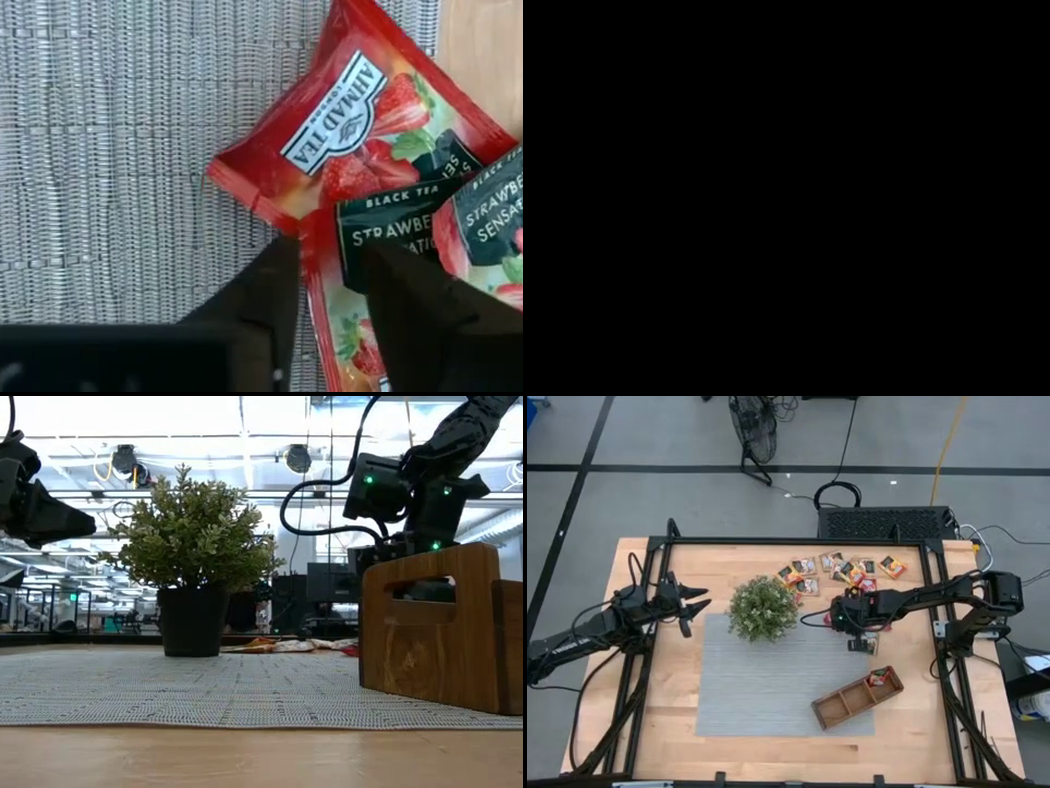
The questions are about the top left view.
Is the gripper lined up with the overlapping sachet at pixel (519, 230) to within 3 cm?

no

